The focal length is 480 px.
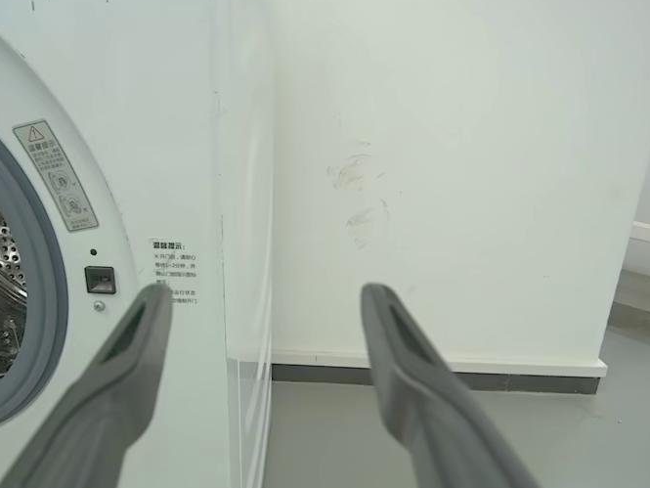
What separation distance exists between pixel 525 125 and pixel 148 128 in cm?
79.1

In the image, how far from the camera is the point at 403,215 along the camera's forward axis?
97.3cm

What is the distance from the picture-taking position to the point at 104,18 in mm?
280

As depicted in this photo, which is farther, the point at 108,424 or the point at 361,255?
the point at 361,255

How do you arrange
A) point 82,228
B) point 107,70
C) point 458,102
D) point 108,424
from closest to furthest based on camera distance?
point 108,424 → point 107,70 → point 82,228 → point 458,102

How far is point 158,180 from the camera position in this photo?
1.016 ft

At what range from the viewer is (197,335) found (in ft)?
1.137

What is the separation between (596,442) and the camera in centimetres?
94.9

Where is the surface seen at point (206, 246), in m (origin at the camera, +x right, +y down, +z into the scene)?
(-0.082, 0.002, 0.325)

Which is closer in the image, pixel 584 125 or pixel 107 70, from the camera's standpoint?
pixel 107 70

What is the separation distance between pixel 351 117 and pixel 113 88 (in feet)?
2.184

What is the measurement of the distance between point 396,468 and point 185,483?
54.2 centimetres

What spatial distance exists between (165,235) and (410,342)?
0.260 meters

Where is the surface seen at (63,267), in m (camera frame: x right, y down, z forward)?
(-0.202, 0.017, 0.349)

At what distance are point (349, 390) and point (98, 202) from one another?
83.0cm

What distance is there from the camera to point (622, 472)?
874mm

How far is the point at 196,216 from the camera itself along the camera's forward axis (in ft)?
1.044

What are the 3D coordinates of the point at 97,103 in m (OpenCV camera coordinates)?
(-0.144, -0.090, 0.294)

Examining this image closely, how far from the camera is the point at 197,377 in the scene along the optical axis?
0.358 m

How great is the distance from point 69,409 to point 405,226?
93.0cm

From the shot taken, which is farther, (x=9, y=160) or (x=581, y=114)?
(x=581, y=114)

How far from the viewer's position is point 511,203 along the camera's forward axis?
38.03 inches

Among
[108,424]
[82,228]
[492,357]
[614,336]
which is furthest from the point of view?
[614,336]
